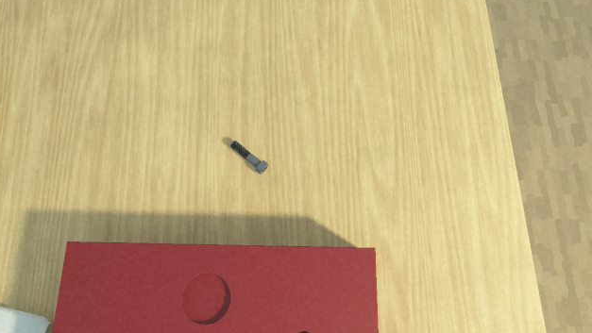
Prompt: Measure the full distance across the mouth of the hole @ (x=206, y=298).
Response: 27 millimeters

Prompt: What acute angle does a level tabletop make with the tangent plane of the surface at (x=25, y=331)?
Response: 1 degree

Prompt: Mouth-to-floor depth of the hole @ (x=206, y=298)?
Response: 3 millimeters

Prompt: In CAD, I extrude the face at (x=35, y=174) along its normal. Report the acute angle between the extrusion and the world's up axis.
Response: 0 degrees

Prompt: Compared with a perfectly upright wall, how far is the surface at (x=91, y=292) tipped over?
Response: 90 degrees

